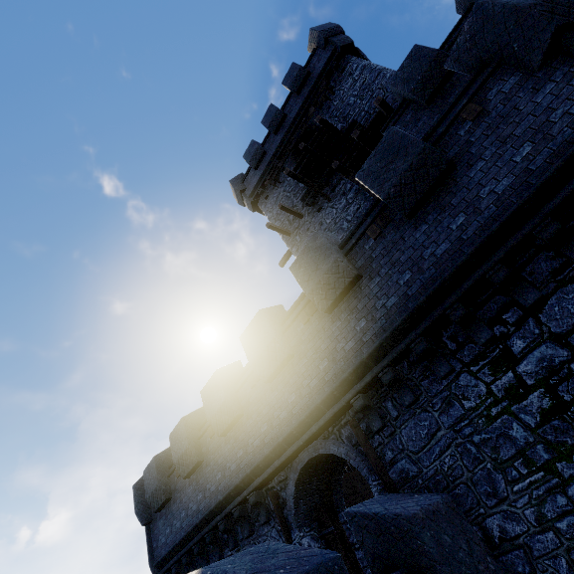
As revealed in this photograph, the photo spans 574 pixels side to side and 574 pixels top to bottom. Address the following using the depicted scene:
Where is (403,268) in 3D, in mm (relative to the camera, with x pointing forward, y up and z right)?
(7123, 412, 2579)

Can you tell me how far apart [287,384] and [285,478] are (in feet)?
8.97

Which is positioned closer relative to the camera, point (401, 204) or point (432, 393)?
point (432, 393)

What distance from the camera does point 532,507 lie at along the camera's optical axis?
5144mm

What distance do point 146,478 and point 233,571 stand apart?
12662 millimetres

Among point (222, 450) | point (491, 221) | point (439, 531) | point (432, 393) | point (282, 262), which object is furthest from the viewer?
point (282, 262)

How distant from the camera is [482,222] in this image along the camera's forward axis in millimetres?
6102

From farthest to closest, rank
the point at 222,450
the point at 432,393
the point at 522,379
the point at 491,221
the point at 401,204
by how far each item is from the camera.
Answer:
the point at 222,450
the point at 401,204
the point at 432,393
the point at 491,221
the point at 522,379

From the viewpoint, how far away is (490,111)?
640 centimetres

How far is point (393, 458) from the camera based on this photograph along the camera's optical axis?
6.93 m

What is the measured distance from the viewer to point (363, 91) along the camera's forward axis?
53.3 ft

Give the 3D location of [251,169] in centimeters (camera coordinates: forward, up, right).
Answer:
(2214, 810, -247)

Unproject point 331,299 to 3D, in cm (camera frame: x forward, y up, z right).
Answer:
(809, -33, 114)

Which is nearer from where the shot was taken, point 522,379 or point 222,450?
point 522,379

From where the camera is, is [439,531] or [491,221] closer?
[439,531]

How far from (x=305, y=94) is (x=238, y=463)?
19.4m

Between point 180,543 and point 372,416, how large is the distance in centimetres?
986

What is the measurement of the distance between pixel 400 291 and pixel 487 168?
2.85m

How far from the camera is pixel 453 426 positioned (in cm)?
621

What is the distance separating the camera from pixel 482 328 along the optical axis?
6.05 meters

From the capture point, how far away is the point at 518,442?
17.8 ft

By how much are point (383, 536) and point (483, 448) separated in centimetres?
245

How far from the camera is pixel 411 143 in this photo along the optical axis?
22.9ft
